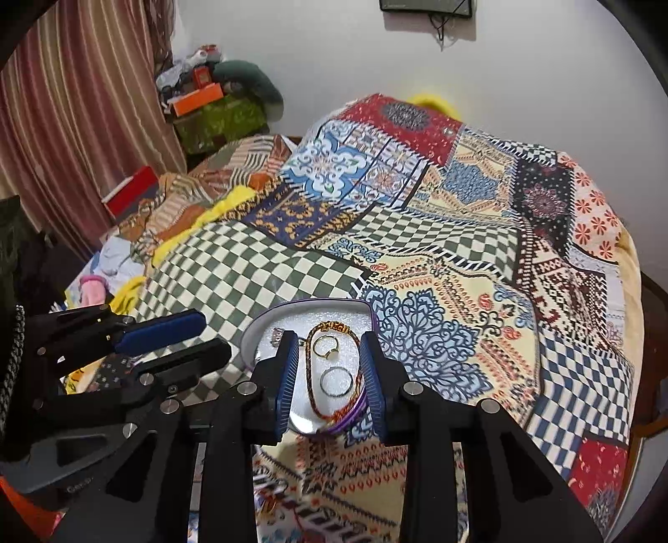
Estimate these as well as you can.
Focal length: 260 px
Prompt: Report the depth value at the point at (475, 169).
Response: It's roughly 16.7 inches from the lens.

Prompt: Give me the direct distance from the point at (262, 493) to the point at (399, 470).
Response: approx 3.4 inches

Prompt: Looking at this photo, what's the depth of the jewelry tray at (267, 324)?
Response: 7.5 inches, roughly.

Prompt: Which is closer: the point at (399, 470), the point at (508, 300)?
Response: That's the point at (399, 470).

Prompt: How far does the camera sit from the point at (262, 493)?
Response: Roughly 4.6 inches.

Prompt: How far does the camera sit from the point at (342, 323)?
Response: I'd estimate 7.3 inches.

Prompt: How far is the point at (537, 222) from me, looking through this camera?
Response: I'd say 13.3 inches.

